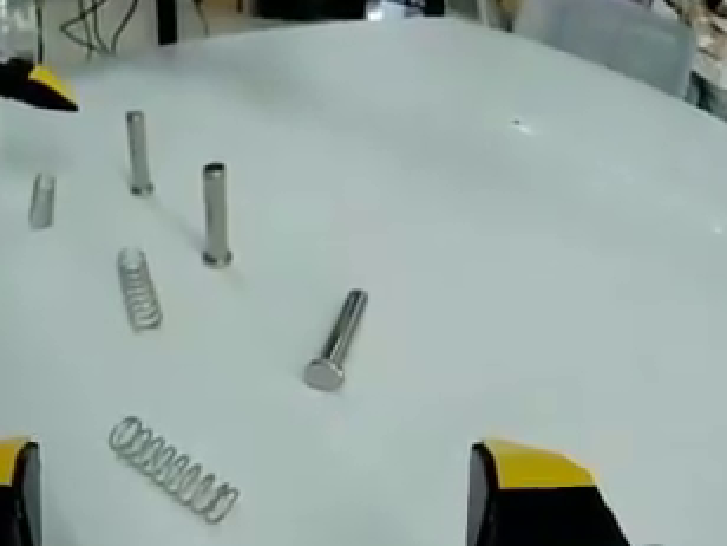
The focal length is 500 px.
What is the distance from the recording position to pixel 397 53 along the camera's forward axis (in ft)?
2.42

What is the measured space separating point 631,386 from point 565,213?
0.566 feet

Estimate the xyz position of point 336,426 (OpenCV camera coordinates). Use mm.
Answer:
(-9, 62, 198)

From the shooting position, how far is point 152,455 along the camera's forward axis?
17.0 cm

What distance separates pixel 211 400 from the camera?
197 millimetres

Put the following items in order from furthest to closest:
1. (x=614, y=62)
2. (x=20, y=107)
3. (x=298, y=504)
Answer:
(x=614, y=62) > (x=20, y=107) > (x=298, y=504)

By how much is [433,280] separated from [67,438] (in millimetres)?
203

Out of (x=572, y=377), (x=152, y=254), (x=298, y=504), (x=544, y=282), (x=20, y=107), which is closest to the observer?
(x=298, y=504)

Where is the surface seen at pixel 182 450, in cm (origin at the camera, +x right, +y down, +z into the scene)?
(-6.6, 6.9, 17.5)

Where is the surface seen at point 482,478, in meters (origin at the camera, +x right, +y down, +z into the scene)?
(0.027, 0.043, 0.098)

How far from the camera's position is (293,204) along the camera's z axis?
0.33m

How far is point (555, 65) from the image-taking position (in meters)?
0.86

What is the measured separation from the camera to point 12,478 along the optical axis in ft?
0.23

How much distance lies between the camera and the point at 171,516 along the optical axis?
6.00 inches

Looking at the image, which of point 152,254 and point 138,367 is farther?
point 152,254

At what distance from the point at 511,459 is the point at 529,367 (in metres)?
0.15

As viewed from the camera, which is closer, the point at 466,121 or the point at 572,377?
the point at 572,377

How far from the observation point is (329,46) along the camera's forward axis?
2.376 ft

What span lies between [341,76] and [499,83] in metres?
0.23

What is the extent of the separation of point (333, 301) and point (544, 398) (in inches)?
4.62

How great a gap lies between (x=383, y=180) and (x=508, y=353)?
17.9cm

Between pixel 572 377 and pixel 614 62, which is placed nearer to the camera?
pixel 572 377

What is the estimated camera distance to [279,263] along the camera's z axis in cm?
27.6
